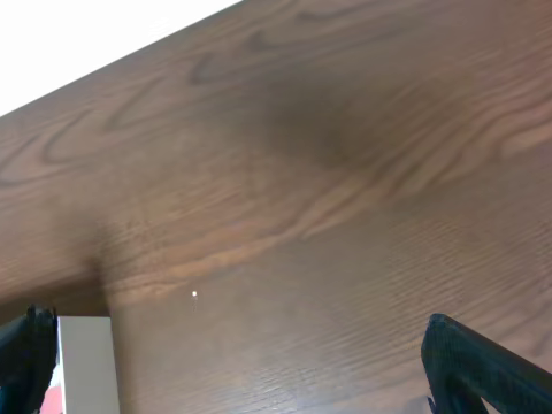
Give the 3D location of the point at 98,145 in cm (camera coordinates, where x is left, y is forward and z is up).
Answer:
(24.4, 48.9, 8.5)

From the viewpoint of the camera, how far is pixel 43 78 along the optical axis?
509 mm

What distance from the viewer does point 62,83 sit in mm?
528

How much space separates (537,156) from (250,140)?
305mm

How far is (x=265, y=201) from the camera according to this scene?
1.423ft

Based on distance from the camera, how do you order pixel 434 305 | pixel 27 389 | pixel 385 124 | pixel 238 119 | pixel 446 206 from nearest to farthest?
1. pixel 27 389
2. pixel 434 305
3. pixel 446 206
4. pixel 385 124
5. pixel 238 119

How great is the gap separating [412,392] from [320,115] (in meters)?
0.308

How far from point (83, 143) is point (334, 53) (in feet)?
1.169

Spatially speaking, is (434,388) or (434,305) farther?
(434,305)

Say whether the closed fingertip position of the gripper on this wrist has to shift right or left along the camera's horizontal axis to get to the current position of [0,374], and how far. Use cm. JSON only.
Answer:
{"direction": "left", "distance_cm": 4.6}

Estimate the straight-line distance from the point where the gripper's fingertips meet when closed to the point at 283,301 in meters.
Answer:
0.312

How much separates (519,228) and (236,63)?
37.6cm

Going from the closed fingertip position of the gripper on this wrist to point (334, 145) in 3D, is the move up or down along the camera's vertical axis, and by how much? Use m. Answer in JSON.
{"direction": "up", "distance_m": 0.106}

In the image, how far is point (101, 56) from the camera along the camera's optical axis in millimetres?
518

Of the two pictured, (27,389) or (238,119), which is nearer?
(27,389)

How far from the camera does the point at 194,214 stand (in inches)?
17.37

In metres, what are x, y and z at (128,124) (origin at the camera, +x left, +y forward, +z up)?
(0.202, 0.492, 0.113)

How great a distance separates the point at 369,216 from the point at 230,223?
0.506 ft

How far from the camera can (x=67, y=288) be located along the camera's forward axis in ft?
1.426

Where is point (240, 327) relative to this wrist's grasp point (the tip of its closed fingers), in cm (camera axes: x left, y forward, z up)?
(2.8, 30.2, -9.4)

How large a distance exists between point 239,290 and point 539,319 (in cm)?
28.4

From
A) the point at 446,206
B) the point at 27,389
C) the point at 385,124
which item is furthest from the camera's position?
the point at 385,124

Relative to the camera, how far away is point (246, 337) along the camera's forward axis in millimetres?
393

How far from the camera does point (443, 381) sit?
0.089 m

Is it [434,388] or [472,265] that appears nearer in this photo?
[434,388]

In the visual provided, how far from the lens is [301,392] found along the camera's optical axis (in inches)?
14.64

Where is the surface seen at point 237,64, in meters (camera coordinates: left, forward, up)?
(0.052, 0.495, 0.190)
